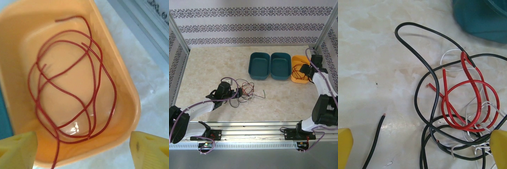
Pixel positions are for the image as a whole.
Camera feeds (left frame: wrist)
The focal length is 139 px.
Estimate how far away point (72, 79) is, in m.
0.240
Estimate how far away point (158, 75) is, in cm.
22.4
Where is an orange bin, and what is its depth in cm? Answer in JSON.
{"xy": [125, 88], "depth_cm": 17.4}
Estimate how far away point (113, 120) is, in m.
0.216
